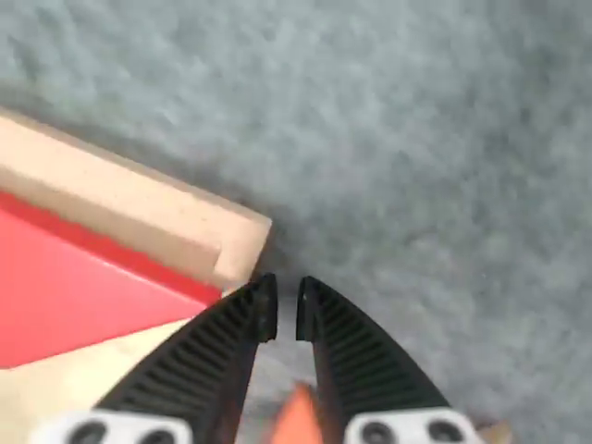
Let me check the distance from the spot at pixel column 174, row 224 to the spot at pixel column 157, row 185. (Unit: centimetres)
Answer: 1.2 cm
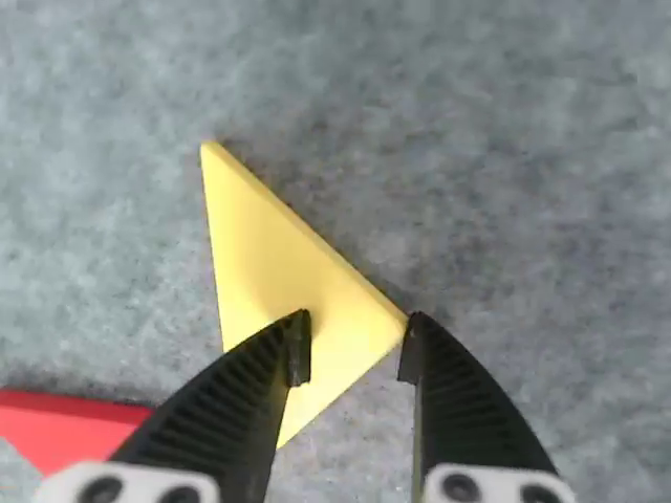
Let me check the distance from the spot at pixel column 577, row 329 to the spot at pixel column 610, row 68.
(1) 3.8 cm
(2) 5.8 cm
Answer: 2
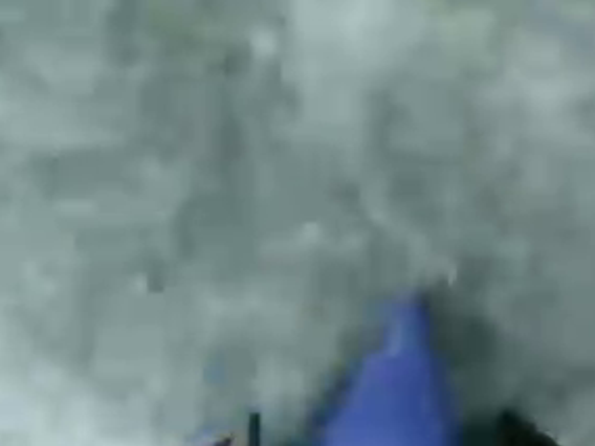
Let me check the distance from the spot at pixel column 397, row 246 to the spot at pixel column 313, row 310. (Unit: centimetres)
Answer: 1.3 cm
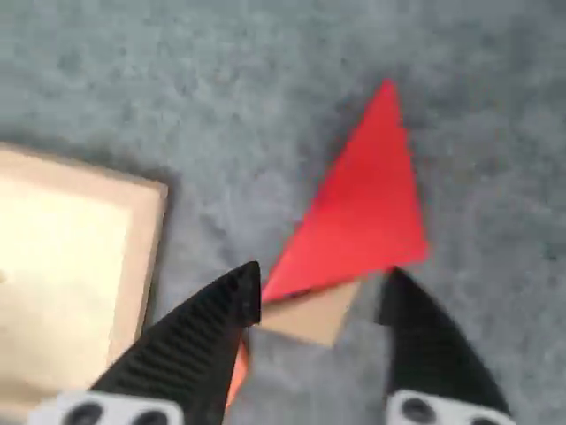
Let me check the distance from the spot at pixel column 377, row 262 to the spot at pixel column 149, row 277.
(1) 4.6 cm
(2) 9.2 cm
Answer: 2
